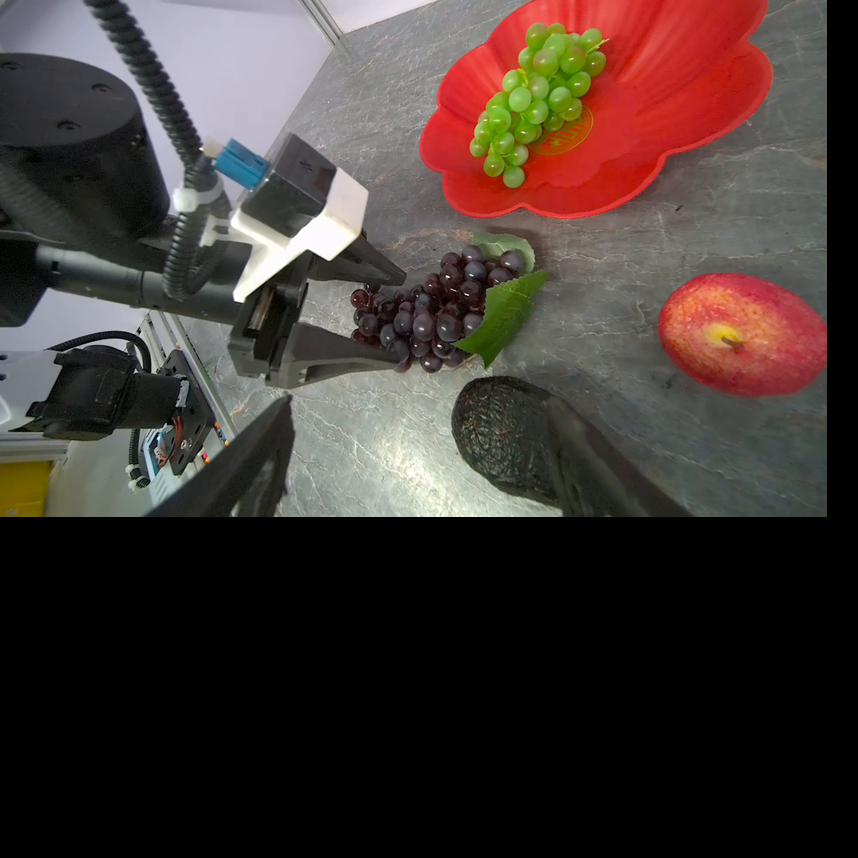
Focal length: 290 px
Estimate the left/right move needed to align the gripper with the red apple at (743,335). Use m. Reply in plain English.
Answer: The side offset from the fingertips to the red apple at (743,335) works out to 0.149 meters right.
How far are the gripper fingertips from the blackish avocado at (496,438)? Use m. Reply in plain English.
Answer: Distance from the fingertips to the blackish avocado at (496,438): 0.090 meters.
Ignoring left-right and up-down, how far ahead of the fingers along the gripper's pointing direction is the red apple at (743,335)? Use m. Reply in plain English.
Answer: Along the tool axis, the red apple at (743,335) sits beyond the tool tip by 0.037 meters.
